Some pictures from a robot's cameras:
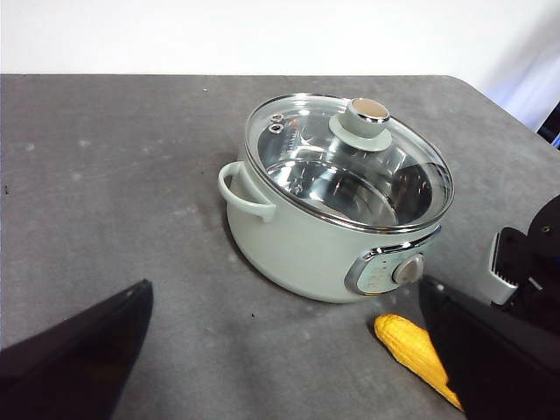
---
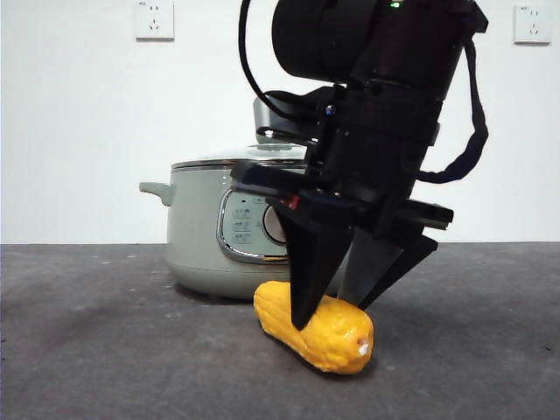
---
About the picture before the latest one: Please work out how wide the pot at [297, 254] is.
Approx. 20.4 centimeters.
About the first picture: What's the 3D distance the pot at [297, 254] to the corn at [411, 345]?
Approx. 14.7 centimeters.
